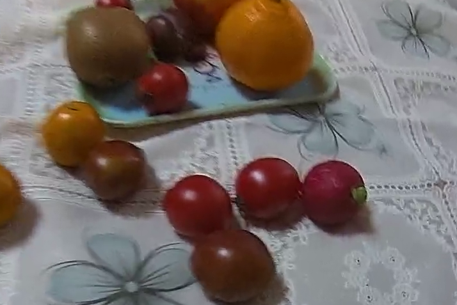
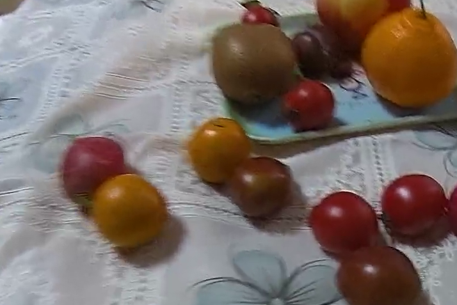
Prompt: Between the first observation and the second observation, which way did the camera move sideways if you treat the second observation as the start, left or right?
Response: Right

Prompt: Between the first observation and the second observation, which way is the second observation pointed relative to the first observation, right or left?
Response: Left

